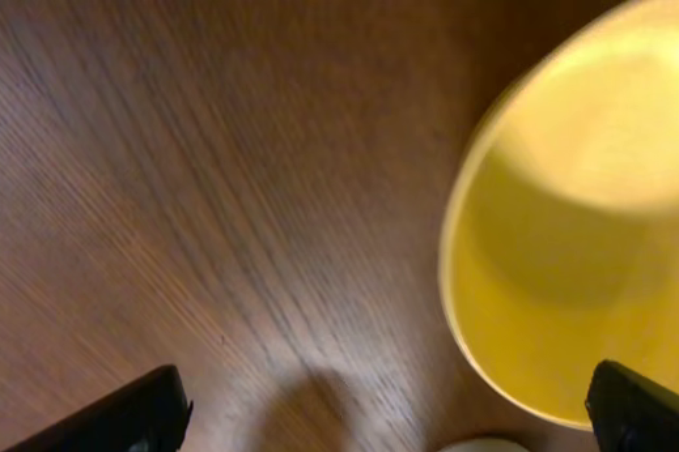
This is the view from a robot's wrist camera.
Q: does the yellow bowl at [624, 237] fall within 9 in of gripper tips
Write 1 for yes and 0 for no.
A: 1
